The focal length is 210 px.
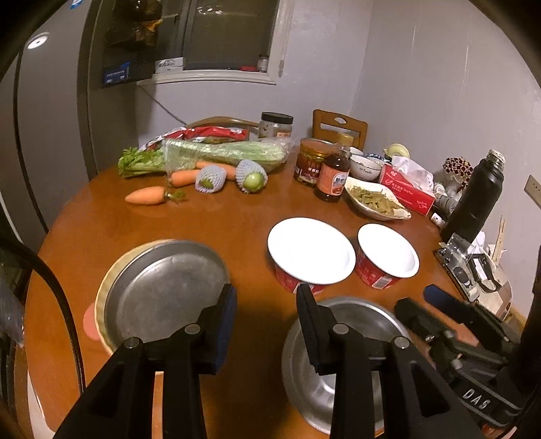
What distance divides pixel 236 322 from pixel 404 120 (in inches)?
50.11

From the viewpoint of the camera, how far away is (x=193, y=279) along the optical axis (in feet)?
0.65

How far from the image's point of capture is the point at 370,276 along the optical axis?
0.861ft

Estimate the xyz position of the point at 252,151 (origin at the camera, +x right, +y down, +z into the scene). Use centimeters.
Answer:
(-3.5, -18.6, 43.0)

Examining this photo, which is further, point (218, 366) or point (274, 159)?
point (274, 159)

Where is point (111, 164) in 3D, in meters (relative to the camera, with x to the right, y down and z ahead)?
(-0.809, -0.369, 0.796)

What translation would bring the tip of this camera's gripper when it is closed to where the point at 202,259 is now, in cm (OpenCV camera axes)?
(-6.9, -1.0, 8.0)

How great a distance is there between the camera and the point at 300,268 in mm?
225

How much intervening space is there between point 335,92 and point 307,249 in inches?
57.59

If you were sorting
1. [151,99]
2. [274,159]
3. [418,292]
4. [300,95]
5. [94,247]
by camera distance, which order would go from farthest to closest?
[300,95] > [151,99] > [274,159] > [418,292] > [94,247]

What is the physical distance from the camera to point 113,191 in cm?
35.9

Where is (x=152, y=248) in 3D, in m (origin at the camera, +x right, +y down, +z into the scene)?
(-0.132, 0.014, 0.211)

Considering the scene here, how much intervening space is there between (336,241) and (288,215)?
130mm

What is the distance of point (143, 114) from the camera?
3.281 feet

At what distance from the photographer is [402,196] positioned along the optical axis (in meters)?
0.50

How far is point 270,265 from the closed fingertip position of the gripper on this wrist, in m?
0.15

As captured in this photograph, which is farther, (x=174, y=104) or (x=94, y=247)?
(x=174, y=104)

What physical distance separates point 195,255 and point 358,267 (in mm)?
225

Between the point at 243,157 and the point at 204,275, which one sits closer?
the point at 204,275

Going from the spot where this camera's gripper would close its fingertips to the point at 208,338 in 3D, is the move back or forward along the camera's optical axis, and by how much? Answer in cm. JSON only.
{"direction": "back", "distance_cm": 5.5}

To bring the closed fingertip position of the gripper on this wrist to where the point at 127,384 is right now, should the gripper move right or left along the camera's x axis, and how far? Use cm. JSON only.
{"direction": "left", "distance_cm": 4.5}

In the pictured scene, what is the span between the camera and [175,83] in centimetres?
94.2

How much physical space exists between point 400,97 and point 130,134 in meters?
1.64

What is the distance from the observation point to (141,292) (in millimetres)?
189

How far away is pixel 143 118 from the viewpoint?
1019mm

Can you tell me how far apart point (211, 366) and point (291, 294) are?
0.19 metres

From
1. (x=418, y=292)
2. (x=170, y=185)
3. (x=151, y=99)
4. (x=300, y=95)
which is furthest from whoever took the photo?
(x=300, y=95)
